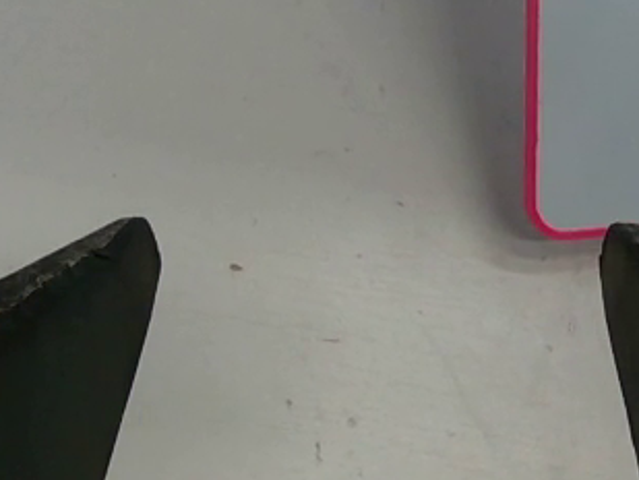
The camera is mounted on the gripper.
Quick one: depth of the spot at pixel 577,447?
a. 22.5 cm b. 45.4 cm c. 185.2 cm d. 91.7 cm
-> b
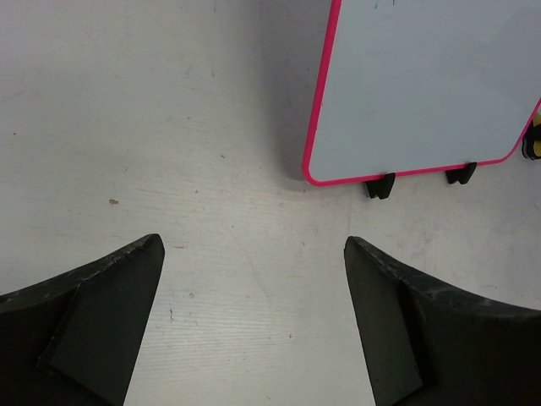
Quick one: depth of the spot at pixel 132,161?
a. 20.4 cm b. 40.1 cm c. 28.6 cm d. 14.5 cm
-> c
